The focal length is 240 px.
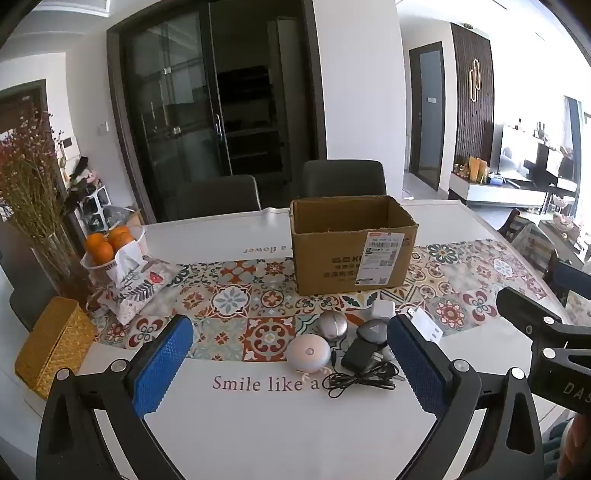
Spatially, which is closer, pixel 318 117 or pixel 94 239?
pixel 94 239

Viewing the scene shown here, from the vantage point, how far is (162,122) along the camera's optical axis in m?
1.479

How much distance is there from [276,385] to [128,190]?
2038 millimetres

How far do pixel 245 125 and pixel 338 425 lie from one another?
2818 millimetres

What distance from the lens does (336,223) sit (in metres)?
0.565

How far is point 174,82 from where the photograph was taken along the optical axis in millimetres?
1318

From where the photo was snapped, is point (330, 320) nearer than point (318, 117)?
Yes

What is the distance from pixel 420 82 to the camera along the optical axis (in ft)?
9.157

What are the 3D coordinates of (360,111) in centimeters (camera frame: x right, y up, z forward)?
(45.3, 89.1, 141.4)

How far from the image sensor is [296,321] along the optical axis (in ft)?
1.431

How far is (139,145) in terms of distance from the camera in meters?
1.531

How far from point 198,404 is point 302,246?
0.333 metres

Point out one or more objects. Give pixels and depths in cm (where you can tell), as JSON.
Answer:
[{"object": "fabric tissue pouch", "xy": [136, 284], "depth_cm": 46.6}, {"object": "open cardboard box", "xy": [353, 250], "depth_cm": 42.4}, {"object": "white round puck", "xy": [309, 352], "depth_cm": 34.0}, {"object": "silver mouse", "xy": [332, 325], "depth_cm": 38.9}, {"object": "yellow woven box", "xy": [51, 345]}]

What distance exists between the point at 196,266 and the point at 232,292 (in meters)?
0.167

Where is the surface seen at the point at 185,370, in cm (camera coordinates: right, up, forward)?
(-20.0, -23.6, 34.5)

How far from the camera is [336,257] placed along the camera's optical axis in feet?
1.423

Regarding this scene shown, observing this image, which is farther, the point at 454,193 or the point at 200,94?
the point at 454,193

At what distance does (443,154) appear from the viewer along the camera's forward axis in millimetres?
2521
